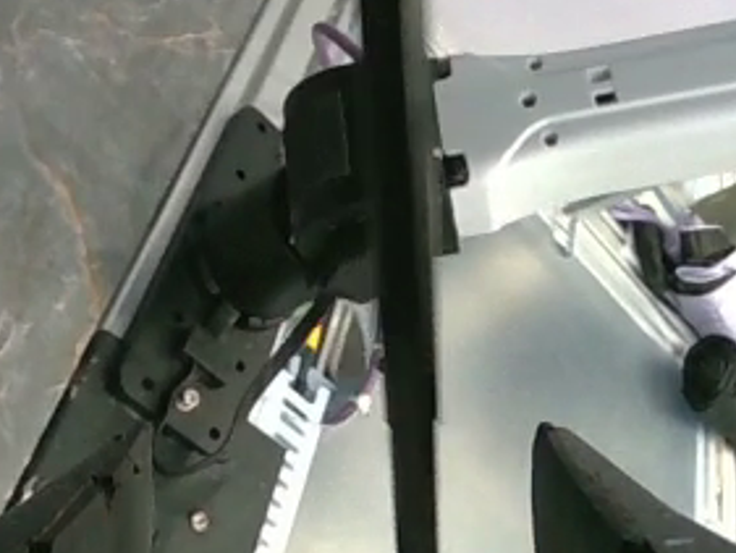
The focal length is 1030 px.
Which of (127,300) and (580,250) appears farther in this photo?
(580,250)

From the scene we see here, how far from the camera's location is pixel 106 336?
0.45 meters

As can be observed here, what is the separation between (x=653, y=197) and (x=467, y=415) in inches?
15.52

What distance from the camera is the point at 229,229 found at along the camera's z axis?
478 millimetres

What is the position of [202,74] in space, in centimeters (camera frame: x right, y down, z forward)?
(-9.0, -10.9, 56.2)

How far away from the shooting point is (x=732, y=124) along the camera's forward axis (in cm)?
39.3

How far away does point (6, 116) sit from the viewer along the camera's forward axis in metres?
0.45

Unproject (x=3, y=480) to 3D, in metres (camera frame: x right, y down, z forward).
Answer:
(-0.141, 0.079, 0.390)

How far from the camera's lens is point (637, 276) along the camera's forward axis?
88.4cm

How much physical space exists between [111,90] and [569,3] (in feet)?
1.20

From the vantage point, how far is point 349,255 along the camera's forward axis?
1.417ft

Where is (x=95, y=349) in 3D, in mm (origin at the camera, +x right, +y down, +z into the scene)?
(-119, 32, 444)

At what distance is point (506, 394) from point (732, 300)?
328 millimetres

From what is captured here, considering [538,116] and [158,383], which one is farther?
[158,383]

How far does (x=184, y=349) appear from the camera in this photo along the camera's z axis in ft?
1.50

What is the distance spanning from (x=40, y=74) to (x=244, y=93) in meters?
0.13

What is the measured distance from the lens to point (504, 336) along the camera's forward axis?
689 millimetres

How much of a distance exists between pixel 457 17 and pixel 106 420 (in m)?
0.44

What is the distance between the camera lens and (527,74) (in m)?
0.41

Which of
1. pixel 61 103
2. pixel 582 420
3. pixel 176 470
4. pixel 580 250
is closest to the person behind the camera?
pixel 176 470

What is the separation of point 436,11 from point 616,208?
254mm

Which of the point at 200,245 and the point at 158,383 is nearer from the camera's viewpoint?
the point at 158,383

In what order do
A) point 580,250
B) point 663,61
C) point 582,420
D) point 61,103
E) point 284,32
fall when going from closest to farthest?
point 663,61, point 61,103, point 284,32, point 582,420, point 580,250
